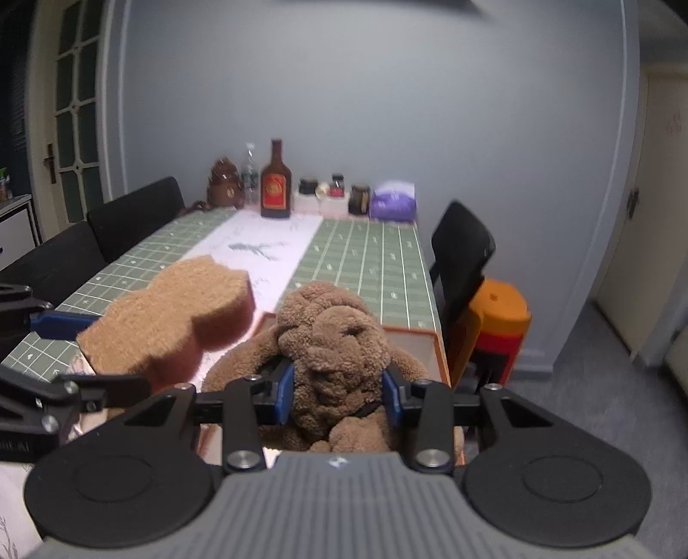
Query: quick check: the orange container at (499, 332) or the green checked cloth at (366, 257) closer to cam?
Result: green checked cloth
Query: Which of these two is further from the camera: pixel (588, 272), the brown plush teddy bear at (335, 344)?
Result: pixel (588, 272)
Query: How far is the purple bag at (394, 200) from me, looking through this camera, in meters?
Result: 1.016
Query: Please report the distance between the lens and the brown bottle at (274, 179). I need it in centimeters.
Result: 93.9
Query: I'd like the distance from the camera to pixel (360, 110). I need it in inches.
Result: 37.6
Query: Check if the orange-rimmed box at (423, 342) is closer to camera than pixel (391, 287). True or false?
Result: True
